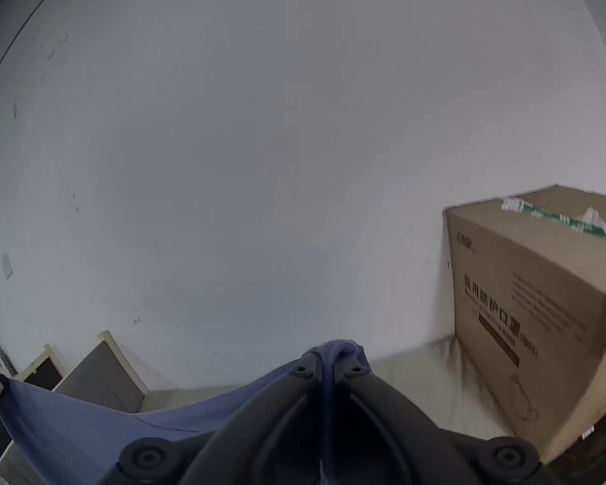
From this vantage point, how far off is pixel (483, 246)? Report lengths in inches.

20.1

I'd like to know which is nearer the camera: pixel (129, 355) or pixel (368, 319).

pixel (368, 319)

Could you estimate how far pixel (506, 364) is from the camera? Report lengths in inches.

17.2

